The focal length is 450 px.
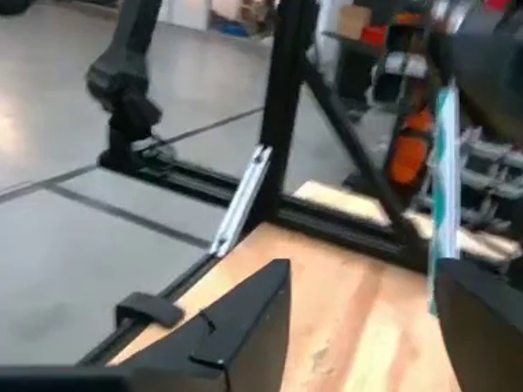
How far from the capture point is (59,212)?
2.27 metres

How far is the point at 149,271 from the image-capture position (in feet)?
6.33

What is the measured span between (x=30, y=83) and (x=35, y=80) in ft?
0.37

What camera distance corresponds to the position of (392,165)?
8.351ft

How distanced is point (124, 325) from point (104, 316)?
4.412ft

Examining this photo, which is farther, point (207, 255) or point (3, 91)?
point (3, 91)

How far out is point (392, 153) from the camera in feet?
8.33

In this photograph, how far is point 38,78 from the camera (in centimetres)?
424.9

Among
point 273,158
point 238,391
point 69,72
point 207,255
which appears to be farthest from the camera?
point 69,72

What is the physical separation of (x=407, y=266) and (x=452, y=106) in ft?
1.37

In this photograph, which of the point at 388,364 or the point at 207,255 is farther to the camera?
the point at 207,255

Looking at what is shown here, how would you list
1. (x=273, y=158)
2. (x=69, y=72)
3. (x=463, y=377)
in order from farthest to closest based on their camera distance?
(x=69, y=72)
(x=273, y=158)
(x=463, y=377)

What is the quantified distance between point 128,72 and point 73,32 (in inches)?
230.51

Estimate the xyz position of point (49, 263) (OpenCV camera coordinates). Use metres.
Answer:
(-0.844, 0.272, 1.899)

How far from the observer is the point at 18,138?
9.820ft

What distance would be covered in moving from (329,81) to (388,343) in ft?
1.02

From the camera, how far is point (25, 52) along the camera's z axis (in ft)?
16.29

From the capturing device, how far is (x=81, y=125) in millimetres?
3361

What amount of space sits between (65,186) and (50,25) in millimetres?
4265

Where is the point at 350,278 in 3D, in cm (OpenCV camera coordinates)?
(10.9, 10.1, 53.2)

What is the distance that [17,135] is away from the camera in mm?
3034

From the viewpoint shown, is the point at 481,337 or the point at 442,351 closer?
the point at 481,337

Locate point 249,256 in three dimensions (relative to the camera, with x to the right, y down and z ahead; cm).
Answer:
(-1.2, 7.4, 55.0)
